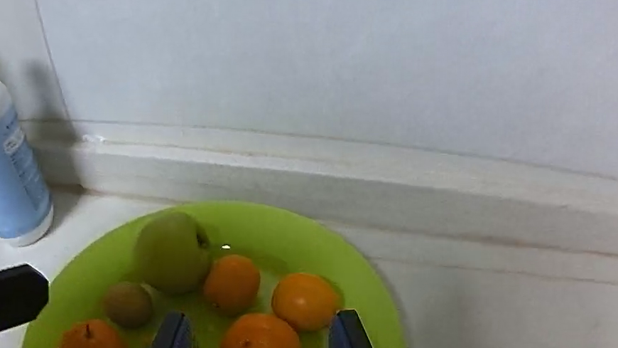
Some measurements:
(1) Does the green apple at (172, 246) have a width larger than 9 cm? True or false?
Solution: False
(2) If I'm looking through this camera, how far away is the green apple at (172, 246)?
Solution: 25.0 cm
